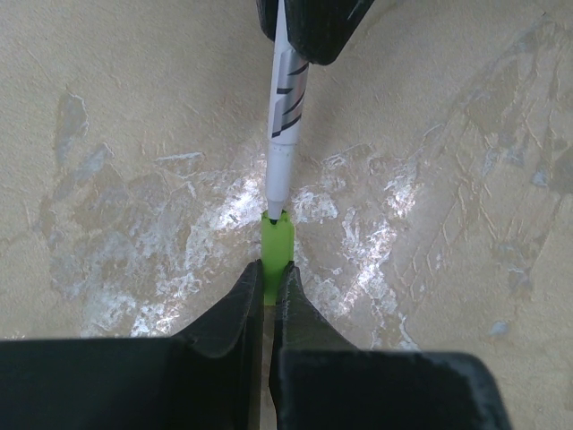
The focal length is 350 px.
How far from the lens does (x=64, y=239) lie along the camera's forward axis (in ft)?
0.503

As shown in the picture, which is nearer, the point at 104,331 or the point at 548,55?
the point at 104,331

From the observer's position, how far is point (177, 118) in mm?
161

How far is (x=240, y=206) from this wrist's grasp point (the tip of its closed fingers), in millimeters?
35

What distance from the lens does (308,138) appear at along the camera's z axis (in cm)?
16.5

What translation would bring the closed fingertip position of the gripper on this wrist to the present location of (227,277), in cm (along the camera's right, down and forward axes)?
(-2.1, 0.2, 0.9)

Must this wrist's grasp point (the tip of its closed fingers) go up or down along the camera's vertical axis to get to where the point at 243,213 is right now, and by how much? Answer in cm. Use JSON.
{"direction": "up", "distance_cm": 2.6}

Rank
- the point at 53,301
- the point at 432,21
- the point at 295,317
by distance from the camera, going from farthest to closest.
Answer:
the point at 432,21
the point at 53,301
the point at 295,317

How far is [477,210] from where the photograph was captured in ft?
0.549

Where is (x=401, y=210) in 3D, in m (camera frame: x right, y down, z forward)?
(0.052, -0.003, 0.165)

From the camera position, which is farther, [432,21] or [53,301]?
[432,21]

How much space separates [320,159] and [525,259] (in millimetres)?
110

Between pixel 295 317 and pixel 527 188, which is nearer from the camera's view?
pixel 295 317

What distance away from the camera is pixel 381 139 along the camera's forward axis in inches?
6.58

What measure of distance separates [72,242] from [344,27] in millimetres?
142

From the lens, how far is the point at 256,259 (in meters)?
0.158

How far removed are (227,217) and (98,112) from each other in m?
0.077

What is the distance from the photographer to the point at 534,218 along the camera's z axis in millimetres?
169

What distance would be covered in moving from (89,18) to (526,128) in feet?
0.718

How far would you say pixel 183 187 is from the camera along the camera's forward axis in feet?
0.521

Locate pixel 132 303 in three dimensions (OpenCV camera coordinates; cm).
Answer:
(-7.1, 3.8, 15.3)

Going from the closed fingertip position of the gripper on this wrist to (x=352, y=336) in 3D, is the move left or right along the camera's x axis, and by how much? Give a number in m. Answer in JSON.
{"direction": "right", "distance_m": 0.035}

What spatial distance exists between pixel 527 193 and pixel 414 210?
5.8 centimetres

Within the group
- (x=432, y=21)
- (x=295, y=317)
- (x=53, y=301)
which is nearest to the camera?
(x=295, y=317)

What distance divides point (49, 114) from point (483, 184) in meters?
0.206

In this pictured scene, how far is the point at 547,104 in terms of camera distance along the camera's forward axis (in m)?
0.174

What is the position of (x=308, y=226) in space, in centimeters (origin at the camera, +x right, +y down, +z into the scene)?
(0.7, 0.4, 16.1)
